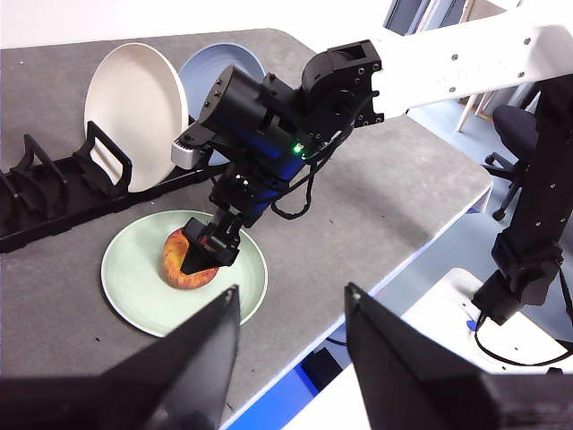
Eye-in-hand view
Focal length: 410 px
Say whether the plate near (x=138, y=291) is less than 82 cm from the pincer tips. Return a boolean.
true
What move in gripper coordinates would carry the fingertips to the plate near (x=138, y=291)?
18.7 cm to the left / 18.6 cm down / 32.2 cm forward
